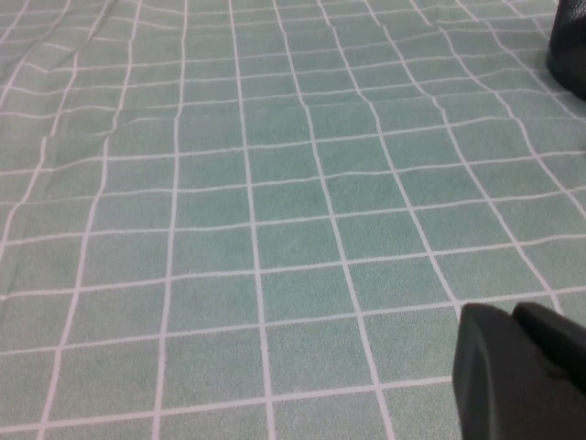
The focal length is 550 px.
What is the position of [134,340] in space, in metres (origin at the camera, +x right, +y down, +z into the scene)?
(-0.076, 0.055, 0.271)

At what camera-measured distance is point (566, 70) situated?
1.416 ft

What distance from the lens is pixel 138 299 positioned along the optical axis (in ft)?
0.95

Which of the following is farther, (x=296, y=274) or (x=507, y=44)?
(x=507, y=44)

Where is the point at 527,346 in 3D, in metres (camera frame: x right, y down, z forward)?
(0.038, 0.019, 0.090)

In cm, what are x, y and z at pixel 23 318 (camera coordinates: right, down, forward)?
(-13.6, 4.6, 28.4)

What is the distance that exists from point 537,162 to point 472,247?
9.7 centimetres

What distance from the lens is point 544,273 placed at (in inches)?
11.50

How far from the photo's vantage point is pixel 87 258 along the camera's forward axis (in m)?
0.32

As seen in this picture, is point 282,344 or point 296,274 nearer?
point 282,344

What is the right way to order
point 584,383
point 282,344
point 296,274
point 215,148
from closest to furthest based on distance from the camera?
point 584,383, point 282,344, point 296,274, point 215,148

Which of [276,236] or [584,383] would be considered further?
[276,236]

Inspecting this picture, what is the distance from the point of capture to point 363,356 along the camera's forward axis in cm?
25.8

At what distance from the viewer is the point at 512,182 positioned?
350 mm

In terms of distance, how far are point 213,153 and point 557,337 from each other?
0.32m

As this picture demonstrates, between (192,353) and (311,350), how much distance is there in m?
0.06

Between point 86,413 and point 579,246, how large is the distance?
26.5 centimetres

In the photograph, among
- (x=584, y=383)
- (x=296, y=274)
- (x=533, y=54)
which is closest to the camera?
(x=584, y=383)

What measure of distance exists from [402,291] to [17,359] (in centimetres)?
19.1

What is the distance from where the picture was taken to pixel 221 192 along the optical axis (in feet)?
1.17

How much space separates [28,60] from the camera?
1.659 ft

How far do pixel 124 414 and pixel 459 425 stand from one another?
14.2 centimetres

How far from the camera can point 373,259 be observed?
12.02 inches
